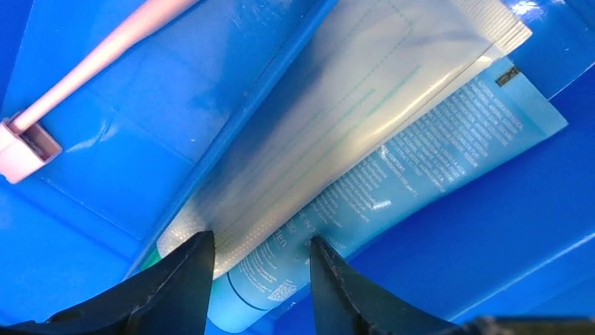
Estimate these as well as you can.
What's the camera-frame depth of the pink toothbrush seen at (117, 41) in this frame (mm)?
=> Close to 128 millimetres.
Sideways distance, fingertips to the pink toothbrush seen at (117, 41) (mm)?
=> 47 millimetres left.
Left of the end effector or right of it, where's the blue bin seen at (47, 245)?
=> Left for the blue bin seen at (47, 245).
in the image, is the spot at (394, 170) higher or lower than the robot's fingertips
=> In the image, the spot at (394, 170) appears higher than the robot's fingertips.
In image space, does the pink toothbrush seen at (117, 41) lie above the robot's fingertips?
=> Yes.
